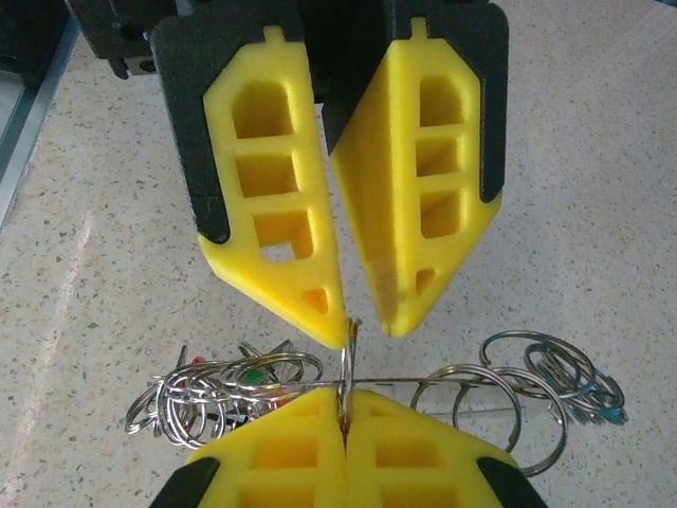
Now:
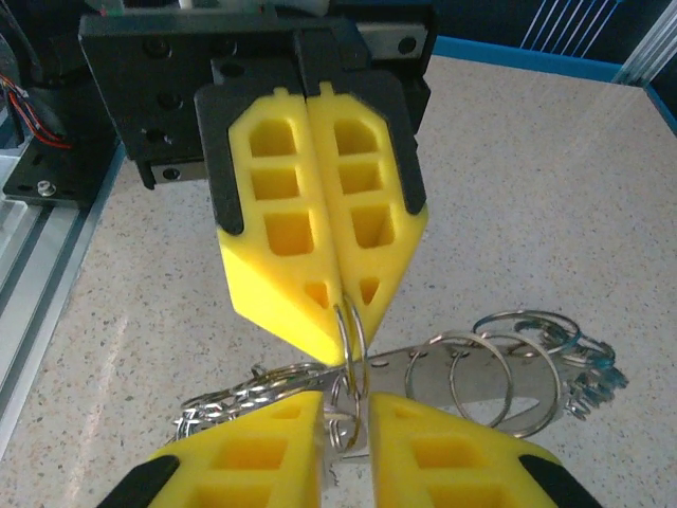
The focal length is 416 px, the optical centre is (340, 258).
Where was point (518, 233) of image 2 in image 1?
[541, 172]
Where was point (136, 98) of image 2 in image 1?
moved
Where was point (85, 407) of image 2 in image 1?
[39, 333]
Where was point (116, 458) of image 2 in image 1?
[78, 392]
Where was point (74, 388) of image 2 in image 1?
[25, 310]
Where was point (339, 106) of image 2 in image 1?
moved
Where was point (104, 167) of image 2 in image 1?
[55, 32]
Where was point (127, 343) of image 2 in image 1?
[89, 261]
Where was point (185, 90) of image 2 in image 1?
moved
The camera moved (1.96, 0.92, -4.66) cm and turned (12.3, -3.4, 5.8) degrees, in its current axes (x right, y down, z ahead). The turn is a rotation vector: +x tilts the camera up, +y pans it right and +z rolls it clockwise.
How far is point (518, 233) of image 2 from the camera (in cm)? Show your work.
Same point in image 1: (541, 172)
Lens distortion: small
Without the rotation = (541, 172) rotated by (-12.3, 3.4, -5.8) degrees = (561, 240)
Parallax in x = 561 - 518 = 43 px
Pixels from centre = 561 - 340 = 221 px
Depth = (focal length * move right - pixels from centre * move ahead) / parallax = (416 * 1.96 - 221 * (-4.66)) / 43 = (815.36 - (-1029.86)) / 43 = 1845.22 / 43 = 42.9 cm
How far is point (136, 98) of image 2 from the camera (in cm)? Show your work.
Same point in image 1: it moved, so can't triangulate
Depth by eye: about 11.2 cm
